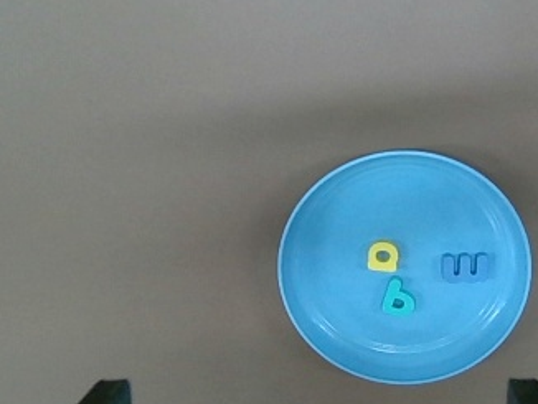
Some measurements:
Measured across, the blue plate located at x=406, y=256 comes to 0.197 meters.
